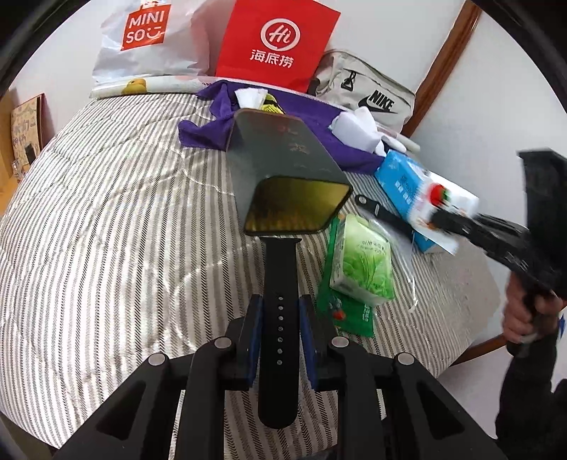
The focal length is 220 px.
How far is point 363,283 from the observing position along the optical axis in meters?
0.152

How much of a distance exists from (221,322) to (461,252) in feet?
1.442

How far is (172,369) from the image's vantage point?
0.214 feet

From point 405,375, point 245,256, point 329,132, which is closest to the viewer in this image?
point 405,375

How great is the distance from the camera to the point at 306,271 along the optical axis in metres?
0.176

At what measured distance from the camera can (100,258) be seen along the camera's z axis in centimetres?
12.1

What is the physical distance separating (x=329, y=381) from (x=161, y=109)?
38.9 centimetres

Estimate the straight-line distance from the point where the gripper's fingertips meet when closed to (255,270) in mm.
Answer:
39

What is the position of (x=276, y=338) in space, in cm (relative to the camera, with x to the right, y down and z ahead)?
(-0.2, 4.8, 10.6)

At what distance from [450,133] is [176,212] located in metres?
0.868

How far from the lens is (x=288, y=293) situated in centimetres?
12.3

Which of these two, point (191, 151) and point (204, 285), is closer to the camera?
point (204, 285)

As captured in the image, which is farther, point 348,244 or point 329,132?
point 329,132

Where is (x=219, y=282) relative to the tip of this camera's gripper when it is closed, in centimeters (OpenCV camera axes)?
(-4.2, -0.9, 1.6)

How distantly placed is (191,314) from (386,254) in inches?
6.42

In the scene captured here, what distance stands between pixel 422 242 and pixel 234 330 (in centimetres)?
26.5

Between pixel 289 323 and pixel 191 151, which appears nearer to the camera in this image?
pixel 289 323

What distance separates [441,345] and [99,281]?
0.327 m

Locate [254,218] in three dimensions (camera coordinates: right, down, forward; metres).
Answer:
(-0.019, -0.020, 0.160)

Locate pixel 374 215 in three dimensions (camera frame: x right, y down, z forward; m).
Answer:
(0.117, -0.038, 0.252)

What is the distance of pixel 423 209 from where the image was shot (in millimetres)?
181

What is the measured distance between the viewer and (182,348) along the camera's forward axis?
113 mm

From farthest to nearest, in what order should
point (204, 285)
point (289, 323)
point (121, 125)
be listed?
point (121, 125), point (204, 285), point (289, 323)

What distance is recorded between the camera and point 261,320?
10.3 centimetres

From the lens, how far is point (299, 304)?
4.43 inches

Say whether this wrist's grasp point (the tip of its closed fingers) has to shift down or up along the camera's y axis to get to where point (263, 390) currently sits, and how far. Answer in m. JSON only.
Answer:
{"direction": "down", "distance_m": 0.037}

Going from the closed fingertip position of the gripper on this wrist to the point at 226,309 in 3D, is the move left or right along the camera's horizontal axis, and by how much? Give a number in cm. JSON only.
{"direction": "left", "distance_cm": 3.5}
